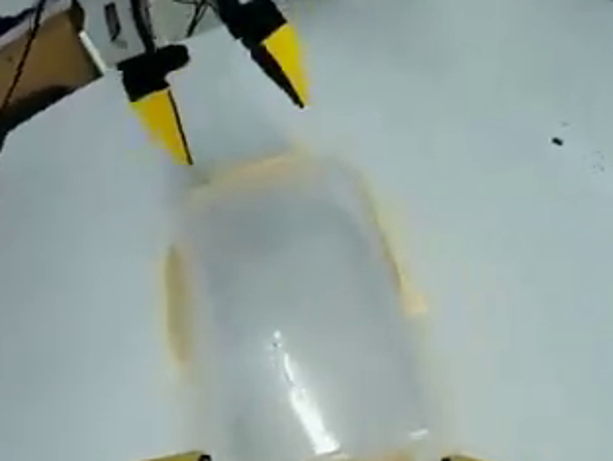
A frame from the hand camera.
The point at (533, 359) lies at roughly 21 centimetres from the camera.
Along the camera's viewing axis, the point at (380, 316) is 25 centimetres out.
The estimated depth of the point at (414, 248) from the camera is 28 centimetres.
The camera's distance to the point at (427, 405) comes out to 21 centimetres.
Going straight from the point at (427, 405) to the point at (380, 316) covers 6 centimetres.
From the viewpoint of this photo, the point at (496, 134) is 34 centimetres away.
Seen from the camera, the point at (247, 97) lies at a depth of 43 centimetres.
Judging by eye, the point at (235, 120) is 41 centimetres from the camera.
